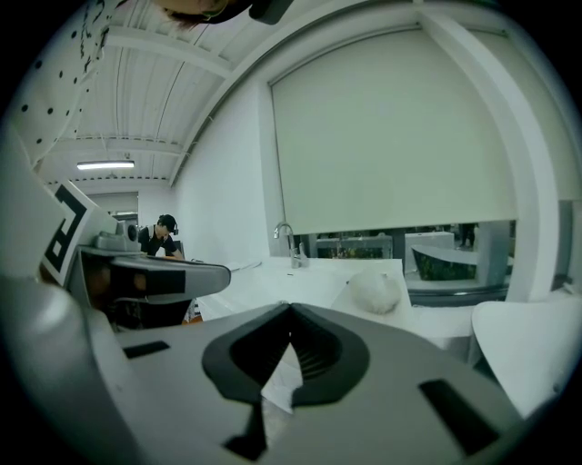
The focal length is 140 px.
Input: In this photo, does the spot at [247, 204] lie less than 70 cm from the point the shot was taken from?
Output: No
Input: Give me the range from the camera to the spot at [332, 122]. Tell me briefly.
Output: Looks like 71.8 cm.
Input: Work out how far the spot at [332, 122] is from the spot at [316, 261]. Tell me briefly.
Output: 87.8 cm
